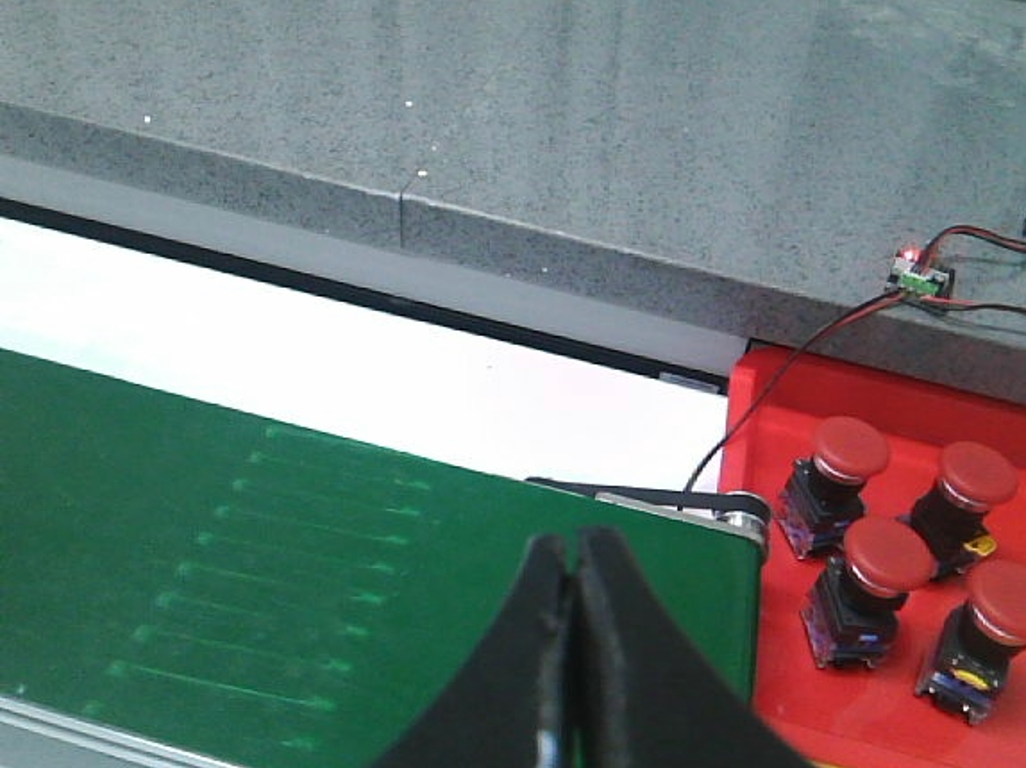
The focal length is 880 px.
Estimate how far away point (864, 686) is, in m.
0.418
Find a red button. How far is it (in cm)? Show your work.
Position in the image: (891, 559)
Endpoints: (844, 546), (934, 564)
Span in the image = √((934 − 844)² + (564 − 546)²) = 92 px
Real span ≈ 3.8 cm
Distance from the camera = focal length × real span / span in the image = 880 × 3.8 / 92 = 36.3 cm
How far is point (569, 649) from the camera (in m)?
0.086
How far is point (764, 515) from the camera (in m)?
0.401
